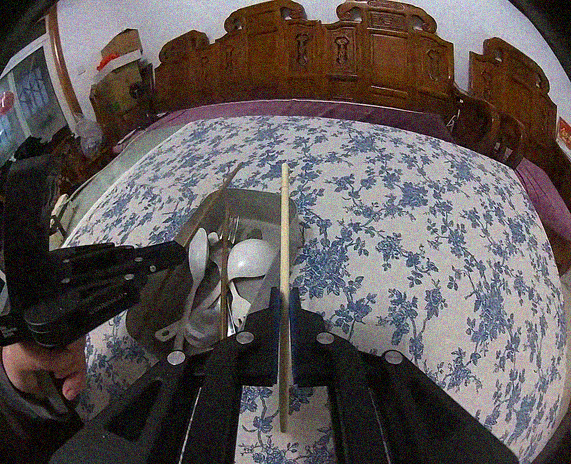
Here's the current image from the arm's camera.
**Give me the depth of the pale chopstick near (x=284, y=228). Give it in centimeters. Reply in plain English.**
About 14.6 cm from the camera.

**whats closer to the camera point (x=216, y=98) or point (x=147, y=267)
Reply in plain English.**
Point (x=147, y=267) is closer to the camera.

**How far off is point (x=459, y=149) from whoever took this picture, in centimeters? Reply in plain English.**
Its depth is about 38.8 cm.

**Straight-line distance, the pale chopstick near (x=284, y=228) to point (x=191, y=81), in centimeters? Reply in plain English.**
roughly 167.9 cm

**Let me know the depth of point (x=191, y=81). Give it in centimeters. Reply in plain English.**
Maybe 117.5 cm.

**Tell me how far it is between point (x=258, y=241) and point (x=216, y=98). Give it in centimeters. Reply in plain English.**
Looks like 141.7 cm.

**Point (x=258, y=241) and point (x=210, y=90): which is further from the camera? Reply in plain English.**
Point (x=210, y=90) is the farther one.

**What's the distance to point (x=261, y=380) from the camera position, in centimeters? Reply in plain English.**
The camera is 6.5 cm from point (x=261, y=380).

